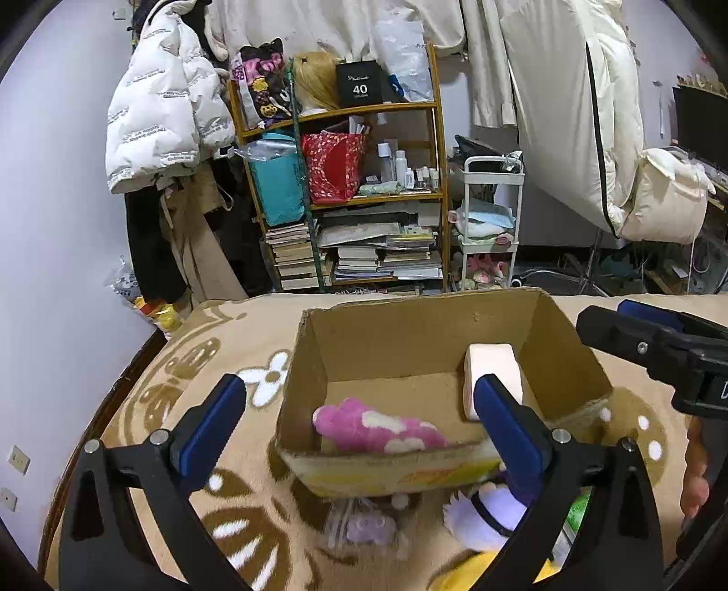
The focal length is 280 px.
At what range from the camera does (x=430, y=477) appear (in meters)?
0.17

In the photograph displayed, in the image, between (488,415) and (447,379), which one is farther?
(447,379)

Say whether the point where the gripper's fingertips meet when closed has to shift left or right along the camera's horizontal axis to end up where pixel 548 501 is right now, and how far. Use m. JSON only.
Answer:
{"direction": "right", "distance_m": 0.044}

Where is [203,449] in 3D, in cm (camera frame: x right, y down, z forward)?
(-4.9, 4.7, 6.7)

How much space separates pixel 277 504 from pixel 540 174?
106.6cm

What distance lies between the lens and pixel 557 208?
3.554 ft

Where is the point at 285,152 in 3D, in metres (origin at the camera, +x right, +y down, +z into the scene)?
(-0.239, -0.464, 0.798)

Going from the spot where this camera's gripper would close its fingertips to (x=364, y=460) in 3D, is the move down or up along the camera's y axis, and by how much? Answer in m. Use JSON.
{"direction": "down", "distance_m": 0.058}

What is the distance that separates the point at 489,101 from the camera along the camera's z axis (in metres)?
0.77

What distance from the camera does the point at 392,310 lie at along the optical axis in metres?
0.26

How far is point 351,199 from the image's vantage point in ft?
3.07

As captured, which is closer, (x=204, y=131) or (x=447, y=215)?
(x=204, y=131)

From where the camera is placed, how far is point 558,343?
219mm

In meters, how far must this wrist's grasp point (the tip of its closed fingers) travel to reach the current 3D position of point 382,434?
0.10

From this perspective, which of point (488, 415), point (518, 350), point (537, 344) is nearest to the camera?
point (488, 415)

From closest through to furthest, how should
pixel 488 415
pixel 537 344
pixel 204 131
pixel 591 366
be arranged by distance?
pixel 488 415, pixel 591 366, pixel 537 344, pixel 204 131

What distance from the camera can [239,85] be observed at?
0.69 meters

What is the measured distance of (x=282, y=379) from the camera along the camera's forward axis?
13.05 inches

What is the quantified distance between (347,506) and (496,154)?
2.878 ft

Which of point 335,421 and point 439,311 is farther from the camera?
point 439,311

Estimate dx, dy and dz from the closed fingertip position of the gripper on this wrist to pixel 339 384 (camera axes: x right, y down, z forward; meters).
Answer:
(-0.024, 0.066, 0.182)

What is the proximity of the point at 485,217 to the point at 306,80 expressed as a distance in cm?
76.0

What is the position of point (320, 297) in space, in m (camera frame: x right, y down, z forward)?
(-0.073, 0.001, 0.509)

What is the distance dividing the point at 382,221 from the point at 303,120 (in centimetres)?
47.9

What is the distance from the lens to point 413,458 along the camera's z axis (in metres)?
0.14

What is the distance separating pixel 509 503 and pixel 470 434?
0.11 meters

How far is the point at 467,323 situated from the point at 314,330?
15.3 centimetres
